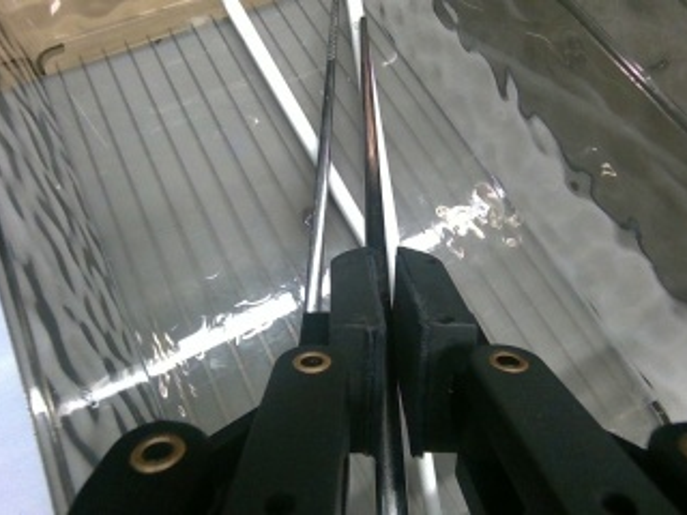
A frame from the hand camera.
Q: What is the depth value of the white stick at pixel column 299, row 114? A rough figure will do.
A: around 20 cm
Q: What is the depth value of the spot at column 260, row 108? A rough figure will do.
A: around 20 cm
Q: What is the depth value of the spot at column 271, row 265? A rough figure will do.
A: around 17 cm
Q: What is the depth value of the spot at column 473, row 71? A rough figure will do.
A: around 18 cm
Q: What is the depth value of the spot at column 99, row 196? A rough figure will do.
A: around 18 cm
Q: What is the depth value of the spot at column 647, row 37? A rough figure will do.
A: around 14 cm
